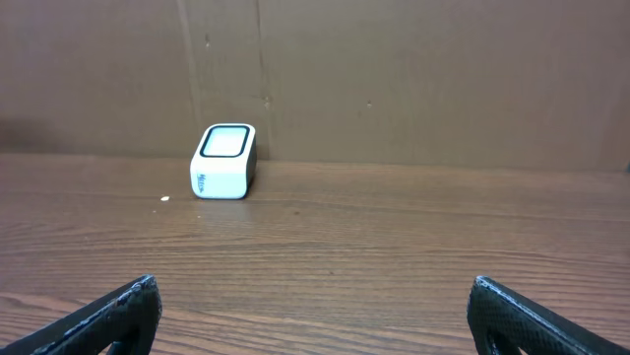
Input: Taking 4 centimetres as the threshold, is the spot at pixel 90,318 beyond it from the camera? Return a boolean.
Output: true
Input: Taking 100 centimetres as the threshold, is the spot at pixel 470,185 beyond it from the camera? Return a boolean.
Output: false
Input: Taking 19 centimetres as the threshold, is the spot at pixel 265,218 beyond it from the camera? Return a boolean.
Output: true
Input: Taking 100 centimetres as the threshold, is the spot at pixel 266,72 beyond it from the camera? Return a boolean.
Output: false
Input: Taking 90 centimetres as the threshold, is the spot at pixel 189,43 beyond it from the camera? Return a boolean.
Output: false
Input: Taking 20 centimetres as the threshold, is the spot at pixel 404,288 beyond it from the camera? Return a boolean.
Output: true
